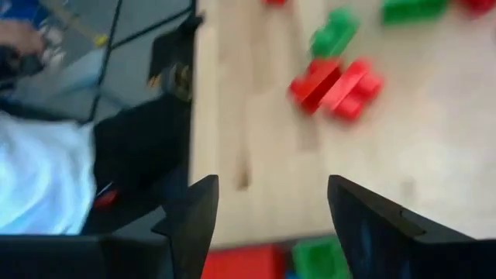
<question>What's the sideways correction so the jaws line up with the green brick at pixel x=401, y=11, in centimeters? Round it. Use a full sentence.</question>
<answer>With respect to the gripper tips, the lateral displacement of the green brick at pixel x=401, y=11 is 16 centimeters right.</answer>
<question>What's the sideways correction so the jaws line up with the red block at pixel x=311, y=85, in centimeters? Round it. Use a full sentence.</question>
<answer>With respect to the gripper tips, the lateral displacement of the red block at pixel x=311, y=85 is 6 centimeters right.</answer>
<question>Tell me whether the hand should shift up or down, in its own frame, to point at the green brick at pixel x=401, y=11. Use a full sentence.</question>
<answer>For pointing at the green brick at pixel x=401, y=11, the required vertical shift in the gripper frame is up.</answer>
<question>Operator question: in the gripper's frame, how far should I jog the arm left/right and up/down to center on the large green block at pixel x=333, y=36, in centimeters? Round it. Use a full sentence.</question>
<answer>To line the gripper up with the large green block at pixel x=333, y=36 in its own frame, it should move 9 centimeters right and 7 centimeters up.</answer>
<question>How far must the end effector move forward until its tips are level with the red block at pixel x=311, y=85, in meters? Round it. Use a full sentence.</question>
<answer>The gripper's remaining advance to be level with the red block at pixel x=311, y=85 is 0.19 meters.</answer>
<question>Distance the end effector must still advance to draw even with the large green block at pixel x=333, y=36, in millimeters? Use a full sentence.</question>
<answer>The approach depth from the fingertips to the large green block at pixel x=333, y=36 is about 223 millimeters.</answer>
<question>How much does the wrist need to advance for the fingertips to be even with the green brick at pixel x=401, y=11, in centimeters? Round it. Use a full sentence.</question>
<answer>For the fingertips to be even with the green brick at pixel x=401, y=11, the arm must advance 22 centimeters.</answer>
